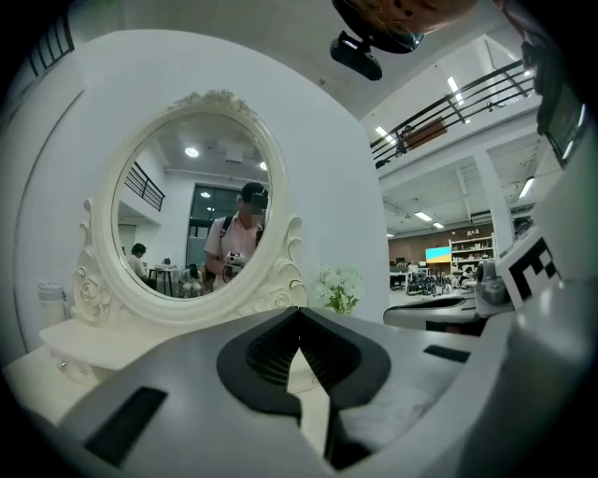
1. Roughly how far is the spot at pixel (272, 135) from the spot at pixel (348, 338) in the actual scene? No need to be exact.
roughly 526 mm
2. Depth reading at the spot at pixel (349, 296)? No need to be exact.
roughly 322 mm
3. Quick one: depth of the spot at pixel (184, 138)? No need to be exact.
roughly 316 mm
4. distance camera the spot at pixel (348, 338)
No need to be exact.
roughly 62 mm
